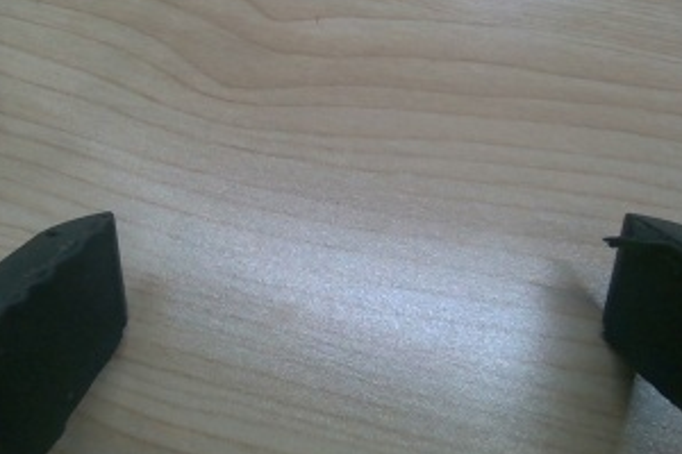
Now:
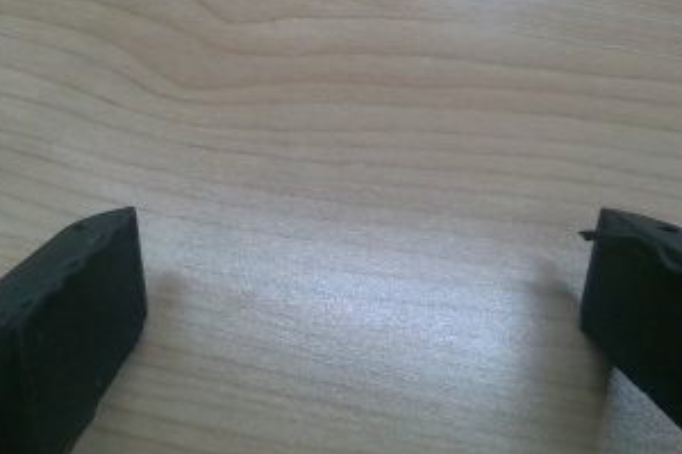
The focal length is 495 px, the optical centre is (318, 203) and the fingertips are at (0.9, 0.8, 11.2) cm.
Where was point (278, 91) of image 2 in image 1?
[323, 94]
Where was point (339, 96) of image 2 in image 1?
[387, 101]
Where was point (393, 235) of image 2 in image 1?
[443, 251]
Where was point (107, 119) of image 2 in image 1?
[147, 116]
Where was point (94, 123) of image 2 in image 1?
[133, 120]
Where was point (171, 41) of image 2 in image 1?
[213, 37]
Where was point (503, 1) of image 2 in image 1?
[557, 6]
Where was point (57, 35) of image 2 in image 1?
[97, 26]
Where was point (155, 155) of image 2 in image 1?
[196, 156]
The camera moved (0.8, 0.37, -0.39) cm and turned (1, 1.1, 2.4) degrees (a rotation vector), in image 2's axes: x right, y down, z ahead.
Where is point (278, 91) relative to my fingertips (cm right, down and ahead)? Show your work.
Match in image 1: (323, 94)
Lens distortion: small
Without the rotation = (323, 94) rotated by (-1, -1.1, -2.4) degrees = (309, 103)
Parallax in x = 309 − 278 = 31 px
Pixels from centre = 309 − 318 = -9 px
Depth = (focal length × move right − pixels from centre × move ahead) / parallax = (495 × 0.8 − (-9) × (-0.39)) / 31 = (396 − 3.51) / 31 = 392.49 / 31 = 12.7 cm
Right of the camera = (x − centre x) × depth / focal length = (278 − 318) × 12.7 / 495 = -1.0 cm
Down from the camera = (y − centre y) × depth / focal length = (91 − 203) × 12.7 / 495 = -2.9 cm
Offset = (right, down, depth) − fingertips = (-1.0, -2.9, 12.7) − (0.9, 0.8, 11.2) = (-1.9, -3.7, 1.5) cm
Between the fingers? no
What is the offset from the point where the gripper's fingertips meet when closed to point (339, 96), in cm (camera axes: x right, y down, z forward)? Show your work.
Match in image 1: (387, 101)
Lens distortion: small
Without the rotation = (387, 101) rotated by (-1, -1.1, -2.4) degrees = (373, 108)
Parallax in x = 373 − 339 = 34 px
Pixels from centre = 373 − 318 = 55 px
Depth = (focal length × move right − pixels from centre × move ahead) / parallax = (495 × 0.8 − 55 × (-0.39)) / 34 = (396 − (-21.45)) / 34 = 417.45 / 34 = 12.3 cm
Right of the camera = (x − centre x) × depth / focal length = (339 − 318) × 12.3 / 495 = 0.5 cm
Down from the camera = (y − centre y) × depth / focal length = (96 − 203) × 12.3 / 495 = -2.7 cm
Offset = (right, down, depth) − fingertips = (0.5, -2.7, 12.3) − (0.9, 0.8, 11.2) = (-0.4, -3.5, 1.1) cm
Between the fingers? no
